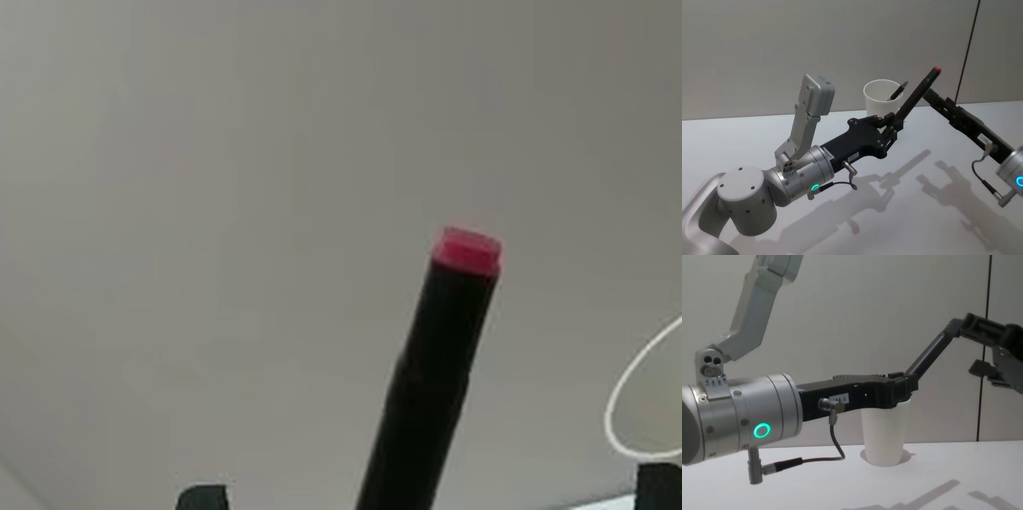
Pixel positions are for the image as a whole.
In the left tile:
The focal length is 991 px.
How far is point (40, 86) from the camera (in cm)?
55.7
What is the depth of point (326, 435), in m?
0.63
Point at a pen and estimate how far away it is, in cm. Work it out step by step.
Location: (401, 463)
Edge pixels: (364, 475), (433, 497)
Size in the image = sqrt((433 - 364)**2 + (497 - 475)**2) = 72 px
Actual size ~ 1.1 cm
Distance = focal length * actual size / size in the image = 991 * 1.1 / 72 = 15.1 cm
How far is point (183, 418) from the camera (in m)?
0.70
